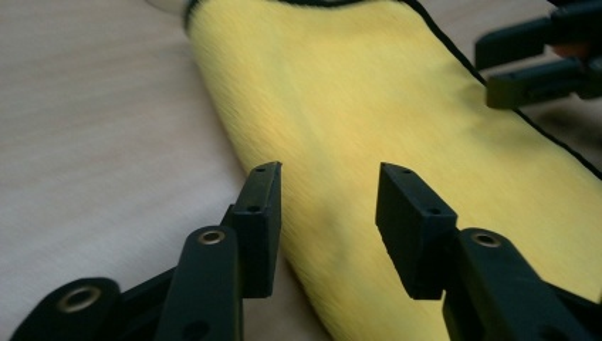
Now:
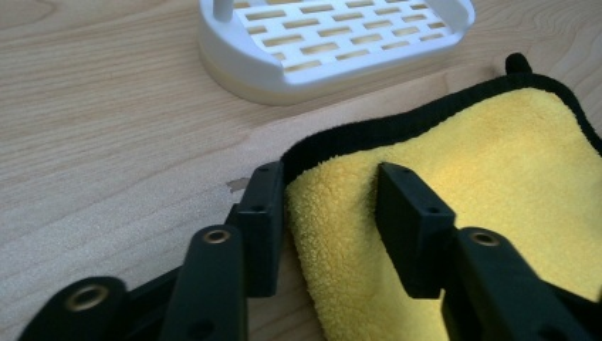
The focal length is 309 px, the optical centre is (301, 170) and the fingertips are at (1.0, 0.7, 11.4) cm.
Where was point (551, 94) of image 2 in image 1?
[403, 4]
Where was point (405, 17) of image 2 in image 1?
out of view
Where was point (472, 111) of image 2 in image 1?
[341, 11]
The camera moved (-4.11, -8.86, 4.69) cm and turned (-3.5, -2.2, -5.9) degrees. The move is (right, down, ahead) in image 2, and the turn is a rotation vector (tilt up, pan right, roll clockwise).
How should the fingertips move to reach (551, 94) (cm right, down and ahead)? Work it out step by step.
In image 1: (403, 4)
Lens distortion: small
Corrected for the turn = (403, 4) rotated by (3.5, 2.2, 5.9) degrees = (439, -11)
Disparity in x = 439 − 551 = -112 px
Pixels from centre = 439 − 301 = 138 px
Depth = (focal length × move right − pixels from centre × move ahead) ÷ disparity = (309 × (-4.11) − 138 × 4.69) ÷ (-112) = (-1269.99 − 647.22) ÷ (-112) = -1917.21 ÷ (-112) = 17.1 cm
Right of the camera ≈ 14.0 cm
Down from the camera ≈ -4.3 cm
Offset = (right, down, depth) − fingertips = (14.0, -4.3, 17.1) − (1.0, 0.7, 11.4) = (13.0, -5.0, 5.7) cm
Is that point where the fingertips would close? no
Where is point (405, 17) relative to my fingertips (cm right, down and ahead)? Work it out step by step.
In image 1: out of view, so can't triangulate
Estimated depth ≈ 18.7 cm
Right of the camera = (x − centre x) × depth ÷ focal length = (405 − 301) × 18.7 ÷ 309 = 6.3 cm
Down from the camera = (y − centre y) × depth ÷ focal length = (17 − 170) × 18.7 ÷ 309 = -9.3 cm
Offset = (right, down, depth) − fingertips = (6.3, -9.3, 18.7) − (1.0, 0.7, 11.4) = (5.3, -10.0, 7.3) cm
Is that point where the fingertips would close? no
